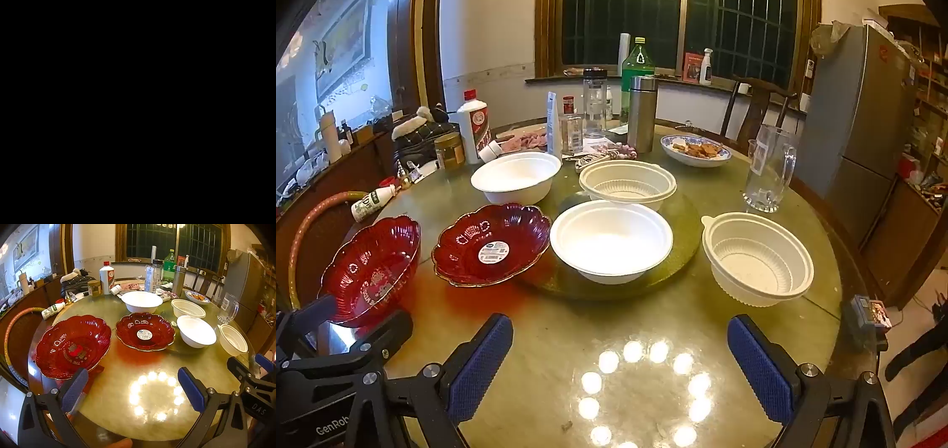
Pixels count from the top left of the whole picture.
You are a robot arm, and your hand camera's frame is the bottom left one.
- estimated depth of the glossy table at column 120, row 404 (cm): 19.2
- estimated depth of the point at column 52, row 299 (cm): 103.5
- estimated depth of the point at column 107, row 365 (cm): 26.2
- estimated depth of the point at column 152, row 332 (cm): 31.0
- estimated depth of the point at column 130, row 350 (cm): 30.2
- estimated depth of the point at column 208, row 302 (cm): 49.5
